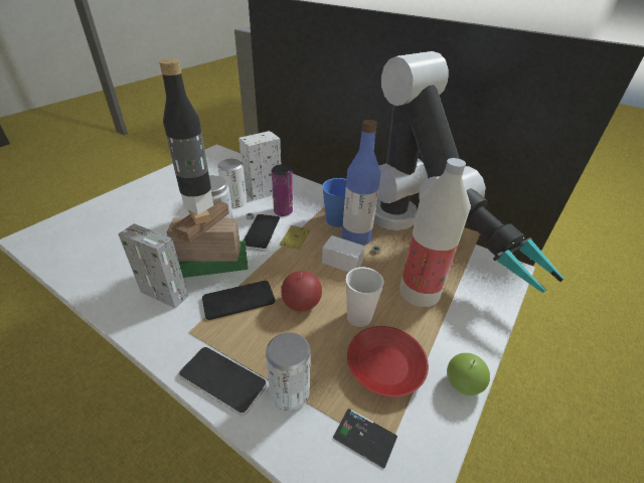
What depth does the camera see the phone at (223, 380) at in cm? Answer: 63.3 cm
distance camera the box at (260, 162)
(Unit: cm) Answer: 102.1 cm
What's the depth of the bottle at (361, 189) in this frame in cm? Answer: 83.3 cm
Which one is more distant from the lens: the point at (110, 395) or the point at (486, 355)? Answer: the point at (110, 395)
Which object lies further away from the lens, the point at (422, 377) or the point at (263, 179)? Answer: the point at (263, 179)
